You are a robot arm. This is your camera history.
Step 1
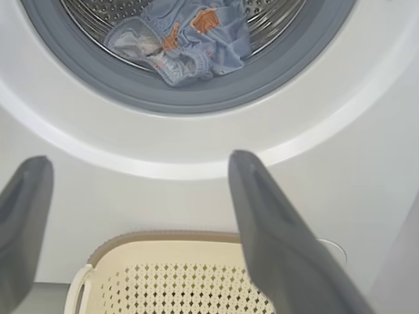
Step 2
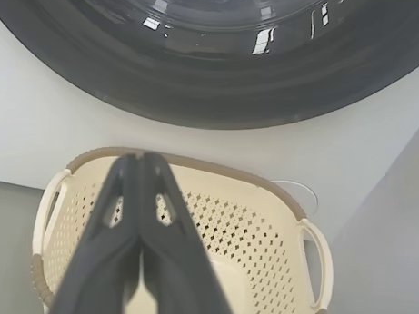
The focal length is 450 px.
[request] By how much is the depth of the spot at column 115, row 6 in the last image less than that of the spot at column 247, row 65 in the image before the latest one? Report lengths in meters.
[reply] 0.092 m.
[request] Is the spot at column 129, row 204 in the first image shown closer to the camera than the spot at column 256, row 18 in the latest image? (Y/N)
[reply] N.
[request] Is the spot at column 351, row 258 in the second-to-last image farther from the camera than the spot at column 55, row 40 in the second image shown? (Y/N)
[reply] Y.
